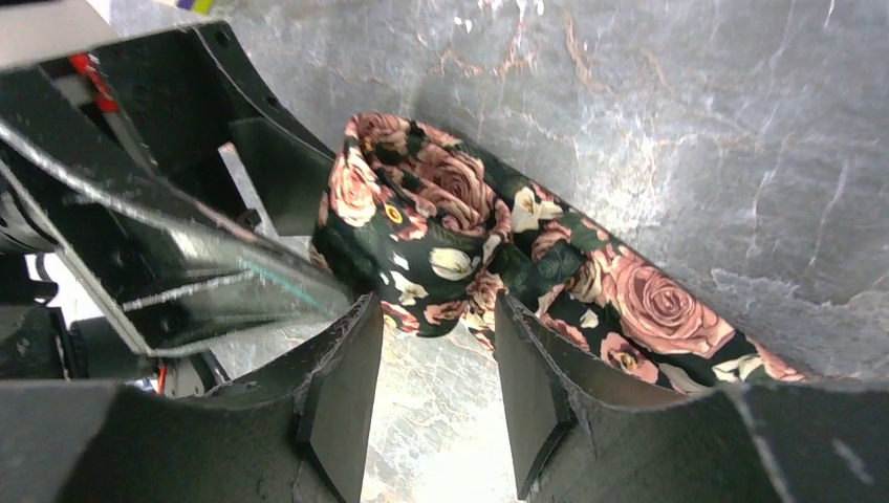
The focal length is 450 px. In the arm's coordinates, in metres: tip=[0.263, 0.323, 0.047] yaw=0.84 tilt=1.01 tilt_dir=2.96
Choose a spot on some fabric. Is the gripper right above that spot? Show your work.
Fabric: pixel (442, 231)
Where the gripper would land: (439, 303)
Error right in the picture ~ 0.006 m
Error up in the picture ~ 0.024 m
Picture right, in the arm's axes = (cos(yaw), sin(yaw)) = (cos(0.84), sin(0.84)) = (0.667, 0.745)
Picture up, in the arm's axes = (-sin(yaw), cos(yaw)) = (-0.745, 0.667)
Move = error right * picture right + error up * picture up = 0.006 * (0.667, 0.745) + 0.024 * (-0.745, 0.667) = (-0.014, 0.020) m
New position = tip + move = (0.263, 0.323) + (-0.014, 0.020) = (0.249, 0.343) m
Distance to move = sqrt((-0.014)**2 + 0.020**2) = 0.024 m
Lined up (within 0.02 m)? 0.024 >= 0.02, so no
